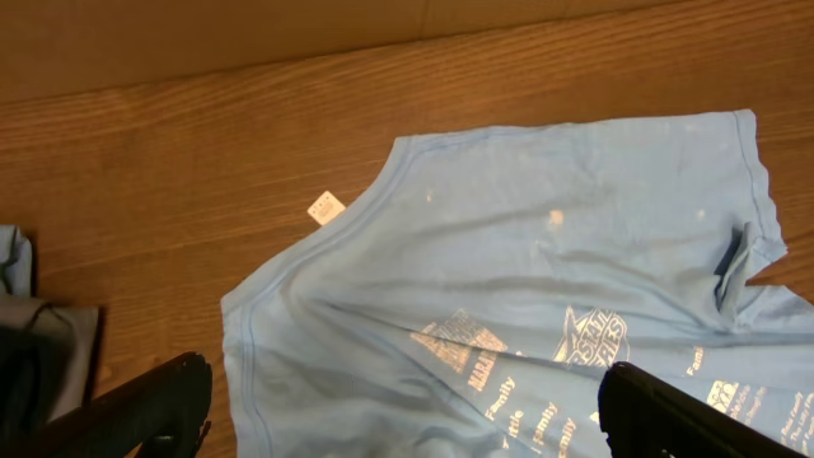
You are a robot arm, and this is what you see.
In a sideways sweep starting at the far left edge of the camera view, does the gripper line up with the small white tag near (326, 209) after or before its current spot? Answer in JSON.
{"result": "before"}
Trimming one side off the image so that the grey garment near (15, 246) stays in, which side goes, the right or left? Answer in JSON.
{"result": "right"}
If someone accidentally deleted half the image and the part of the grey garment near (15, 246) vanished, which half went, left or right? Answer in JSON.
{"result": "left"}
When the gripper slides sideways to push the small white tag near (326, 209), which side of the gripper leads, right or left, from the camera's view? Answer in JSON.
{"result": "left"}
